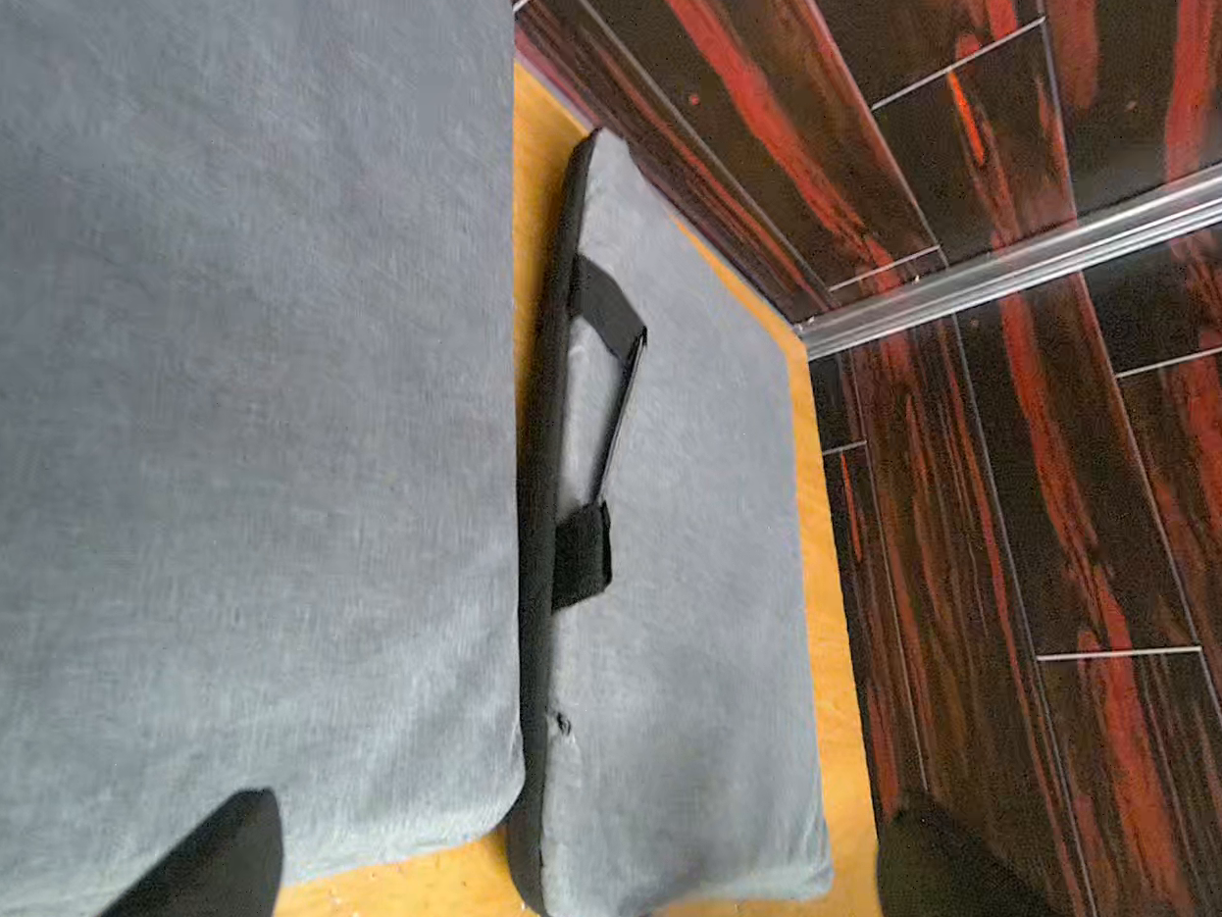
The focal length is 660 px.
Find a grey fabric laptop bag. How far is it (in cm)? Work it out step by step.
Position in the image: (671, 803)
Edges: (606, 133), (673, 902)
Size in the image = √((673 − 606)² + (902 − 133)²) = 772 px
True size ≈ 38.4 cm
Distance = focal length × true size / size in the image = 660 × 38.4 / 772 = 32.8 cm
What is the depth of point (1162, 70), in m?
0.474
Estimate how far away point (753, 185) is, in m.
0.575
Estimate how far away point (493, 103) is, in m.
0.317
